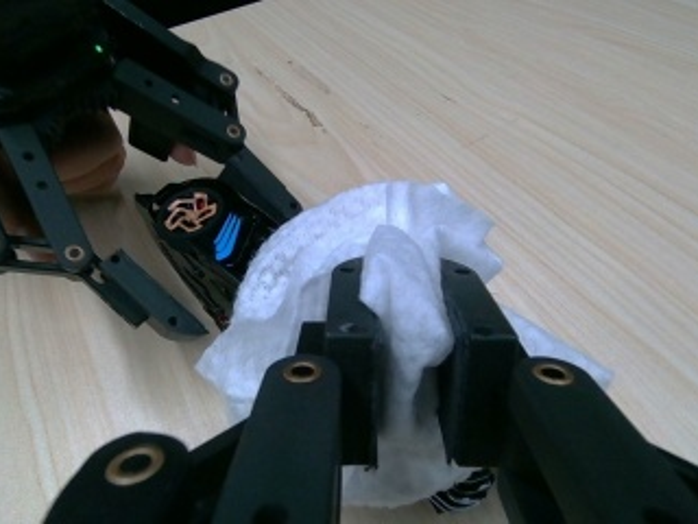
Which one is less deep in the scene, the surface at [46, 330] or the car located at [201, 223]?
car located at [201, 223]

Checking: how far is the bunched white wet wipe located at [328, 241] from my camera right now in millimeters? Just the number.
101

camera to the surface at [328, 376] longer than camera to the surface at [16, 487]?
no

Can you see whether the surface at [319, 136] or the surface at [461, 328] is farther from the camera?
surface at [319, 136]

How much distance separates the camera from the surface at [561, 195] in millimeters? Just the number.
237

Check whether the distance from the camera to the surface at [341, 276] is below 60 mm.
no

